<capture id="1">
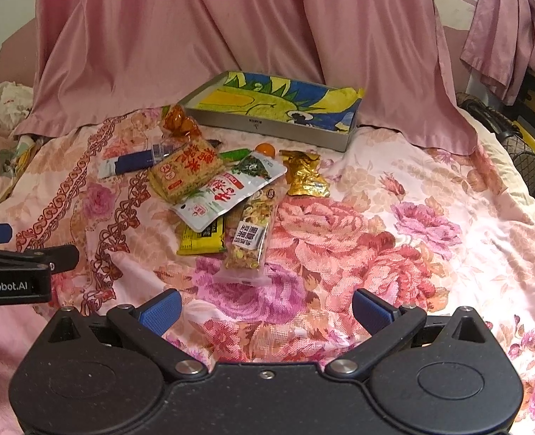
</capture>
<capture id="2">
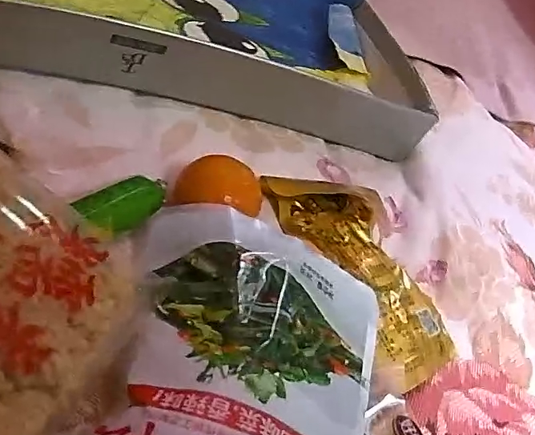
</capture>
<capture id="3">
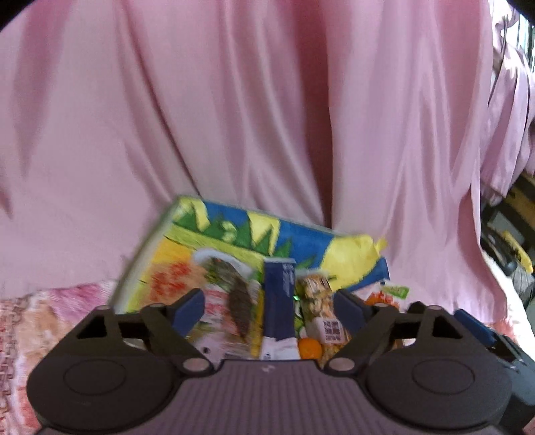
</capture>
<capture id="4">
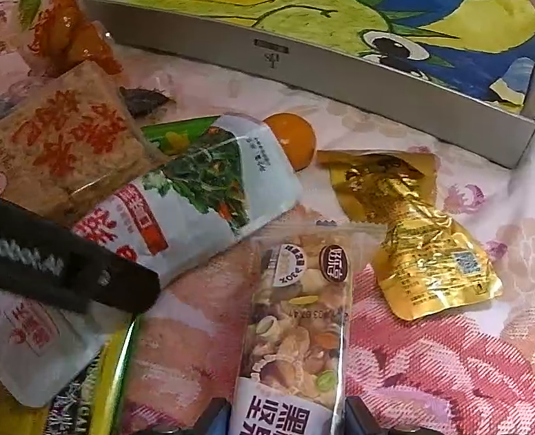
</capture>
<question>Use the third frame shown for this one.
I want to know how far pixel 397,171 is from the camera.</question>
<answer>35.8 cm.</answer>
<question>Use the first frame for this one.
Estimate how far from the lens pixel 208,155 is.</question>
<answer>38.0 cm.</answer>
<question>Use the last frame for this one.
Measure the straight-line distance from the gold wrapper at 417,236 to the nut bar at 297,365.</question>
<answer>11.7 cm.</answer>
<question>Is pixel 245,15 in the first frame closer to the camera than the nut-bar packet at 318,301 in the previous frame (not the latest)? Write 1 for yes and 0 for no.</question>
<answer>0</answer>
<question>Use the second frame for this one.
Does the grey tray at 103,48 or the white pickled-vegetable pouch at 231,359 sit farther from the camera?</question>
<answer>The grey tray.</answer>
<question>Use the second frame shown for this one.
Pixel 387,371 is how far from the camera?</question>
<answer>22.8 cm.</answer>
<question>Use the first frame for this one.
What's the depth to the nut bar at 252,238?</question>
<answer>27.9 cm.</answer>
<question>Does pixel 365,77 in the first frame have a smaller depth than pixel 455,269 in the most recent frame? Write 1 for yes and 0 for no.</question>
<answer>0</answer>
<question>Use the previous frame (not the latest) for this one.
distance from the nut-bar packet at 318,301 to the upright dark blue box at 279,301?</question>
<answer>4.9 cm.</answer>
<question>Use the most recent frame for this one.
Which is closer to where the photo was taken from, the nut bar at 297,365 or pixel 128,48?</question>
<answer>The nut bar at 297,365.</answer>
